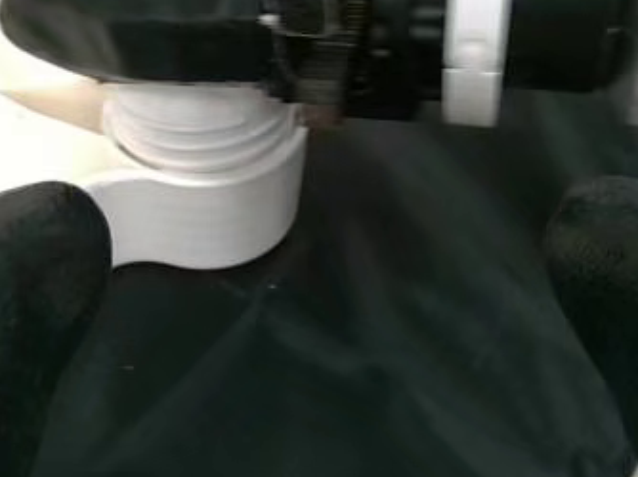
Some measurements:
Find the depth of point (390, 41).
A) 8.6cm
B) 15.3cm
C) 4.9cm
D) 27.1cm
B)

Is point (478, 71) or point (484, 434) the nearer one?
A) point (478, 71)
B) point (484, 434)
A)

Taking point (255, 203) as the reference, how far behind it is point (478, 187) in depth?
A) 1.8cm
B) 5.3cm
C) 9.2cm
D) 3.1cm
B)

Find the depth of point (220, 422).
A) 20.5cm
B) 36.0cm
A)

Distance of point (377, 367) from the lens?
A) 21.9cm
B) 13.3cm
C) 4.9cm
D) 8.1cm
A)

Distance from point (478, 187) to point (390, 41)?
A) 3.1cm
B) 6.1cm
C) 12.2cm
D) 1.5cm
C)

